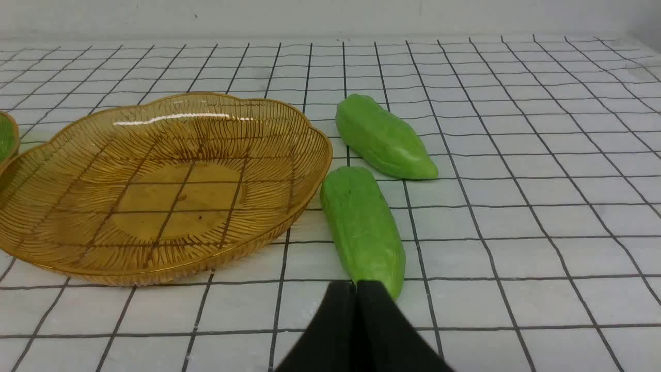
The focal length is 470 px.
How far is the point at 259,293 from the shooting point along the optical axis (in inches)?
12.27

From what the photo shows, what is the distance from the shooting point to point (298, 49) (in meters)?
0.705

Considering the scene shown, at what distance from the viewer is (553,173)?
42.9cm

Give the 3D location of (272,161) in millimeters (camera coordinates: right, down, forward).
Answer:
(-64, -31, 437)

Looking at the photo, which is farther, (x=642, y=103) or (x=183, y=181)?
(x=642, y=103)

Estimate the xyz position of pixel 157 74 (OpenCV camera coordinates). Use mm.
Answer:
(-244, -160, 626)

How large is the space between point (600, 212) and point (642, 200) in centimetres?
4.4

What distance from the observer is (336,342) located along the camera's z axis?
0.085 meters

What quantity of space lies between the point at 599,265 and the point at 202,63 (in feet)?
1.805

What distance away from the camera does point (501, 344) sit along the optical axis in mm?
281

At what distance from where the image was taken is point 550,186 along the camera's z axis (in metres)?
0.412

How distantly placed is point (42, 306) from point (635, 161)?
0.503m

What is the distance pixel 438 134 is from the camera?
491 mm

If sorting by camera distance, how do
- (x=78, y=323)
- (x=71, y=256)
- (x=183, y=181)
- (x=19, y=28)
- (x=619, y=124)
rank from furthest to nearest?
(x=19, y=28) > (x=619, y=124) > (x=183, y=181) > (x=71, y=256) > (x=78, y=323)

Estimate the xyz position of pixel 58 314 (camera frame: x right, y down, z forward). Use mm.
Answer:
(-179, 77, 299)

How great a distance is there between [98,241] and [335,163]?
210mm

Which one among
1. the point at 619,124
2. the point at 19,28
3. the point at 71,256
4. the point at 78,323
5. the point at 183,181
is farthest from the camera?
the point at 19,28

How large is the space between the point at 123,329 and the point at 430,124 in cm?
35.6

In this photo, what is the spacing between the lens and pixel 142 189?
15.87 inches

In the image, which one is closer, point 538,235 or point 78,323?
point 78,323

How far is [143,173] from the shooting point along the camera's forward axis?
1.386 feet

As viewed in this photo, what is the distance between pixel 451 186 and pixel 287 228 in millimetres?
160

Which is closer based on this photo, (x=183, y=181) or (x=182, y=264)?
(x=182, y=264)
